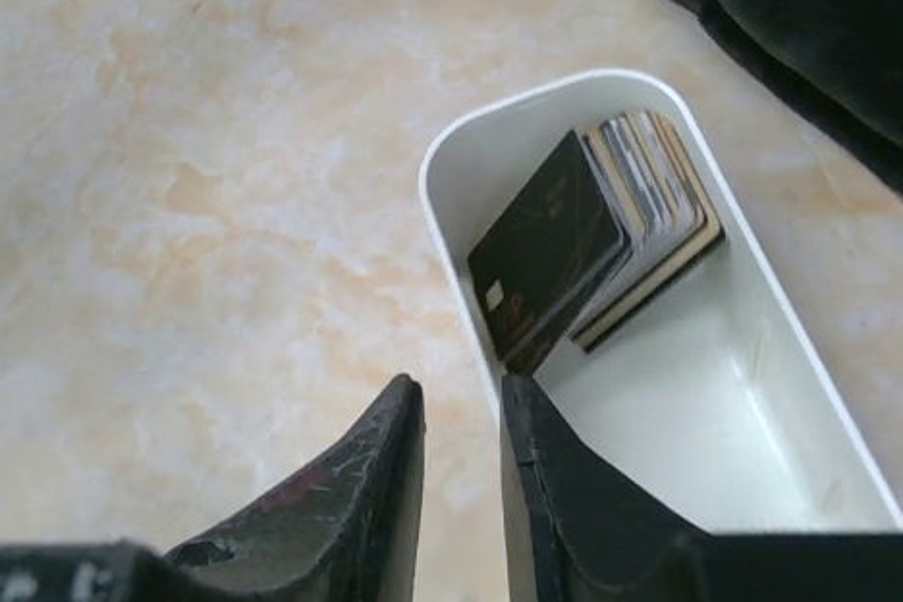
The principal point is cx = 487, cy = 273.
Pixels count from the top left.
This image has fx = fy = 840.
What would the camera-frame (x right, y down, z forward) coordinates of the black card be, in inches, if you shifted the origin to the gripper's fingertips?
(1.1, -1.2, 6.7)

